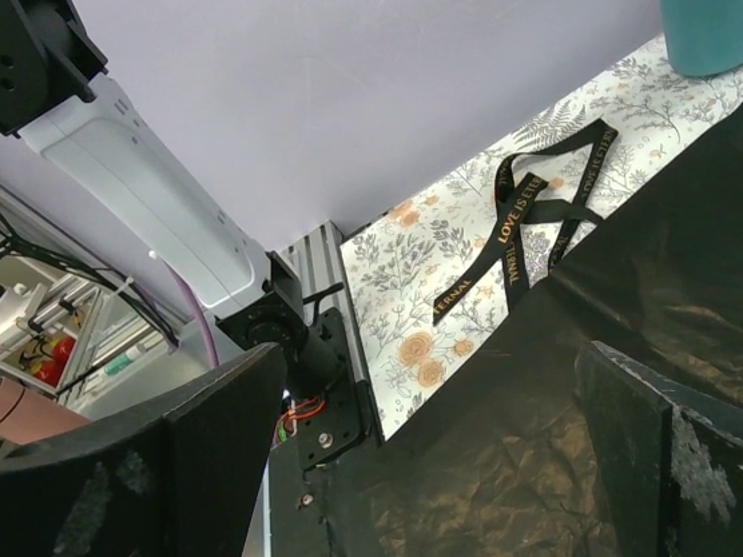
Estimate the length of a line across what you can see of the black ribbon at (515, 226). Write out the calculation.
Real size ≈ 27.7 cm
Edges: (433, 309), (612, 130)
Size in pixels = √((612 - 433)² + (309 - 130)²) = 253 px
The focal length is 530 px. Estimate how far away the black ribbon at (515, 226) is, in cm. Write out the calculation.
Depth = focal length · real size / size in pixels = 530 · 27.7 / 253 = 58.0 cm
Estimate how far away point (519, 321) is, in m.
0.460
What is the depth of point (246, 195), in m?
0.744
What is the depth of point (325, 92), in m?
0.686
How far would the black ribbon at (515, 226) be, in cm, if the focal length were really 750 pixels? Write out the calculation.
Depth = focal length · real size / size in pixels = 750 · 27.7 / 253 = 82.1 cm
